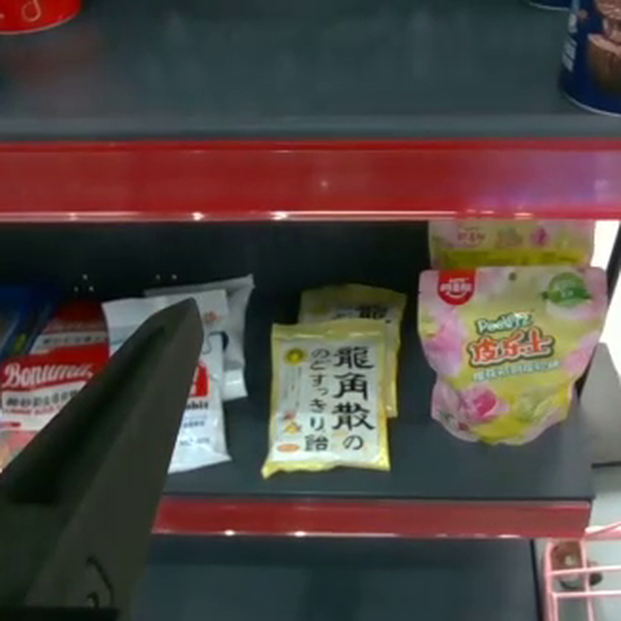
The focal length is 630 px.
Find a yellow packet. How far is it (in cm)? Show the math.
Position in the image: (326, 399)
Edges: (271, 399), (381, 395)
Apparent span = √((381 − 271)² + (399 − 395)²) = 110 px
True span ≈ 12.3 cm
Distance from the camera = focal length × true span ÷ apparent span = 630 × 12.3 ÷ 110 = 70.4 cm
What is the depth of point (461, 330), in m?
0.57
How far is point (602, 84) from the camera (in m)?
0.30
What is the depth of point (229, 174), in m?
0.31
